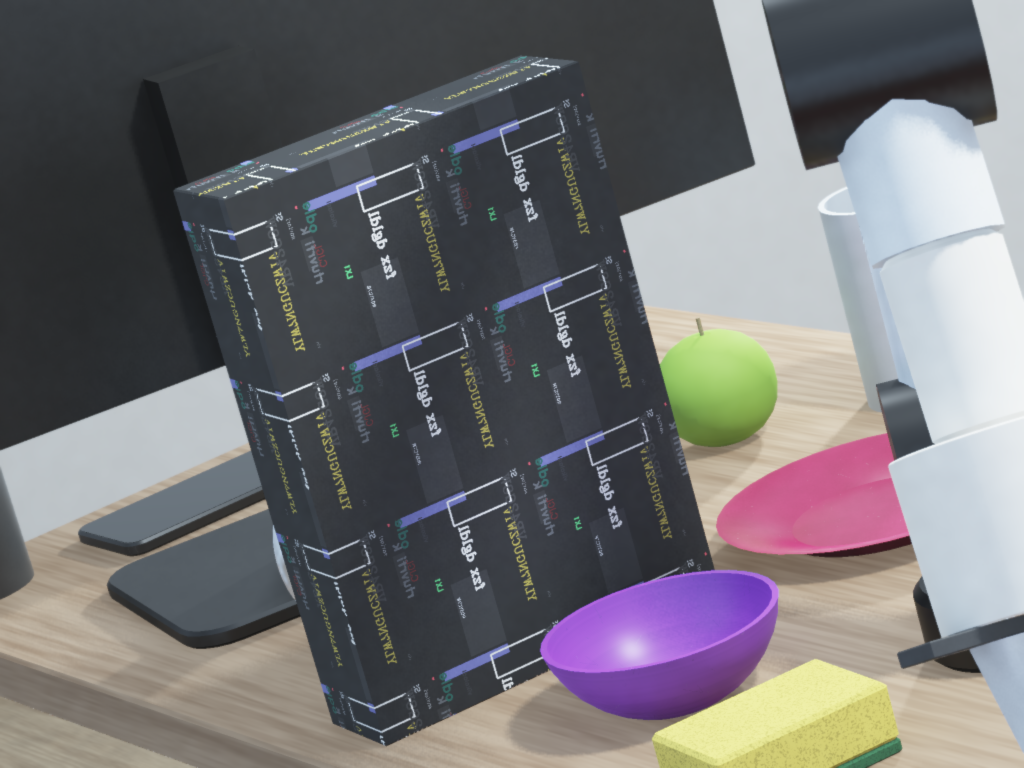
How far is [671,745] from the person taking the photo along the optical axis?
1.714 metres

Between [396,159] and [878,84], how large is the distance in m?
0.500

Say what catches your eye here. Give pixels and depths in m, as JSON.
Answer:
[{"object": "bowl", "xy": [662, 632], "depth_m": 1.890}, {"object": "box", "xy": [445, 387], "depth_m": 1.885}]

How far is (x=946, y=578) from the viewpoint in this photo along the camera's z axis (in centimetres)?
138.1

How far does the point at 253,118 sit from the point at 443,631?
0.346m

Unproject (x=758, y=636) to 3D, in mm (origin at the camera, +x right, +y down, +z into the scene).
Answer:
(110, 113, 1810)

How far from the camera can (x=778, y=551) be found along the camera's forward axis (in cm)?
195.6

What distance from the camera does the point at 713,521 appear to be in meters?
2.076

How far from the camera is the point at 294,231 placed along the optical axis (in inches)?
72.32

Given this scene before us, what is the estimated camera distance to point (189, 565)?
7.246 feet

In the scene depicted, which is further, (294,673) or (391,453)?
(294,673)

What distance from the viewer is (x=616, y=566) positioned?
1.942 meters

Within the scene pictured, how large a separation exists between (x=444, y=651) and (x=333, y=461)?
0.363 feet

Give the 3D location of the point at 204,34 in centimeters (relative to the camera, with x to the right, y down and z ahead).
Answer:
(-16.1, -18.3, 212.1)

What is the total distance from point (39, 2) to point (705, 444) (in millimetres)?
427

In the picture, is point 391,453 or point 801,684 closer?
point 801,684

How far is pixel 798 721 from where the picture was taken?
5.572ft

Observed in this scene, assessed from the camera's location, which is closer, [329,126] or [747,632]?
[747,632]
